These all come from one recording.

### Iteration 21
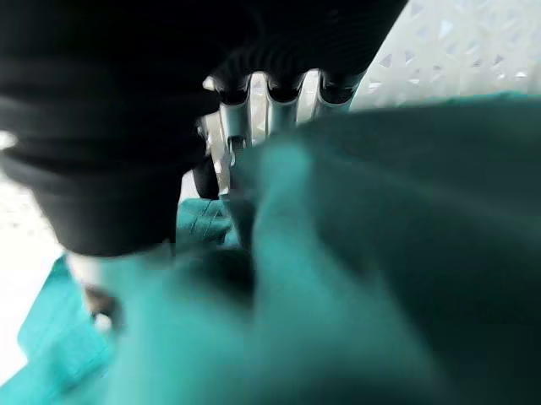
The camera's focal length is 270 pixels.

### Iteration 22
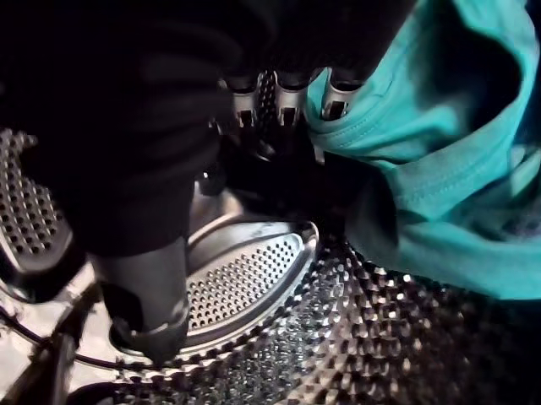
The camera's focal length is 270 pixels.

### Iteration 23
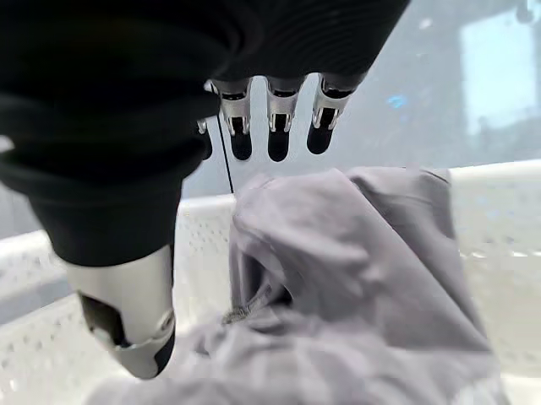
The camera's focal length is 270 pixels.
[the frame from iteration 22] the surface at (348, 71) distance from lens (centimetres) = 9.5
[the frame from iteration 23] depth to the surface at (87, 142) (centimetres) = 4.4
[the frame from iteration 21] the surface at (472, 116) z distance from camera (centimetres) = 9.4
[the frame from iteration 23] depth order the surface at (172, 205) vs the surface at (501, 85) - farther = surface at (501, 85)
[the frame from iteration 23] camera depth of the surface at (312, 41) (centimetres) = 7.1
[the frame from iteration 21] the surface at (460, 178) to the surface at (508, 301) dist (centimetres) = 4.2
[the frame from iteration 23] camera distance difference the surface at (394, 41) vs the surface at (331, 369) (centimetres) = 32.2
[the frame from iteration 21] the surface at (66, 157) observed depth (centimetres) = 4.4
